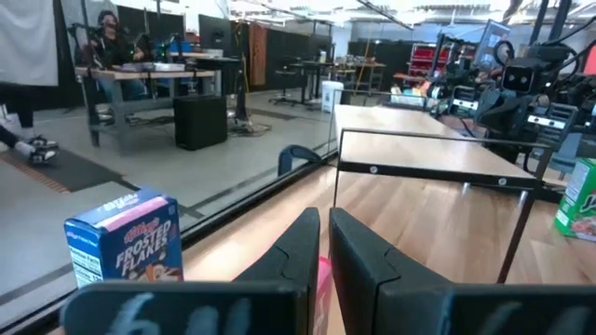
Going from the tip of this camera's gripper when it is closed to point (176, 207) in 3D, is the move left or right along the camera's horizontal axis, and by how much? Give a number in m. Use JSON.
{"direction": "left", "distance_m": 0.120}

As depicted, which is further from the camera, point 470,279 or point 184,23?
point 184,23

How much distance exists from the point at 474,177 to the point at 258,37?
5.457m

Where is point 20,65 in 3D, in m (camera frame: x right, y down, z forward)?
(-3.168, -1.187, 3.392)

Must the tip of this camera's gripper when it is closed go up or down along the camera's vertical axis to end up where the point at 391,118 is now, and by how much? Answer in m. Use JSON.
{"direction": "up", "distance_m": 0.115}

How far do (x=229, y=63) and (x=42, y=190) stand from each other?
3008 mm

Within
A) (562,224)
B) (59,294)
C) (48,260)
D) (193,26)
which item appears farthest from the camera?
(193,26)

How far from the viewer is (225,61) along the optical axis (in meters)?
4.448

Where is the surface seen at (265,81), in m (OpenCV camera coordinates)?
(-0.624, -1.611, 5.474)

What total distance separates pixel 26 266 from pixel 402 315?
7.180ft

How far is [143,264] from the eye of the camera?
24.4 centimetres

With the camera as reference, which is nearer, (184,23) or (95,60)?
(95,60)

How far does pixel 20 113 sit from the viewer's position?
129.37 inches

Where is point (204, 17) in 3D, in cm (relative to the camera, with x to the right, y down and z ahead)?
(-143.6, -229.4, 449.1)

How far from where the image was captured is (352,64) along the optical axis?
4.970m

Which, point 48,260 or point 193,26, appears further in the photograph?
point 193,26

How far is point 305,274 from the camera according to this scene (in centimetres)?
6.0

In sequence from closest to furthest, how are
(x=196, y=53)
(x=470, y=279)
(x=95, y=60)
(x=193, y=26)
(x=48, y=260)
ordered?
(x=470, y=279) < (x=48, y=260) < (x=95, y=60) < (x=196, y=53) < (x=193, y=26)

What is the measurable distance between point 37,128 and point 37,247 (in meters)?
2.994

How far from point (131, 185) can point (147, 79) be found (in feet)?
4.565

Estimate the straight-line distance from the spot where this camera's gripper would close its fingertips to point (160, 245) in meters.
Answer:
0.201

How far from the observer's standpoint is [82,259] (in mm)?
218

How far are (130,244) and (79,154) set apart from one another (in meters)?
3.769

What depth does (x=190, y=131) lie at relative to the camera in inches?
137.44

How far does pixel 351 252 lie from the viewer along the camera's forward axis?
76mm

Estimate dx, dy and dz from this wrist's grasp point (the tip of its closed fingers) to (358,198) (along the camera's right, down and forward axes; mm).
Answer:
(99, 35, 460)

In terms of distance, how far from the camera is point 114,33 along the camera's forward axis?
3.423m
